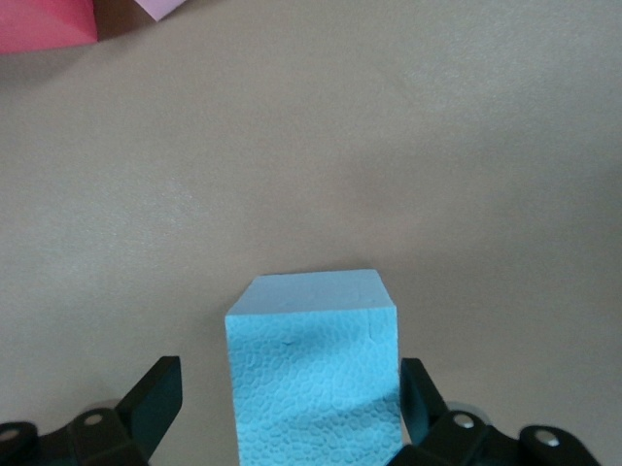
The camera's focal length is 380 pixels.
The spot at pixel (397, 392) or the spot at pixel (449, 33): which one is farther away from the camera? Tell me briefly. The spot at pixel (449, 33) is more distant.
the spot at pixel (435, 409) further from lens than the spot at pixel (304, 103) No
What's the depth of the spot at pixel (511, 17) in this frame, in inches? Tell me briefly. Its depth is about 6.7 inches.
What is the depth value of the spot at pixel (391, 159), in inches? Tell me briefly. Around 7.1 inches.
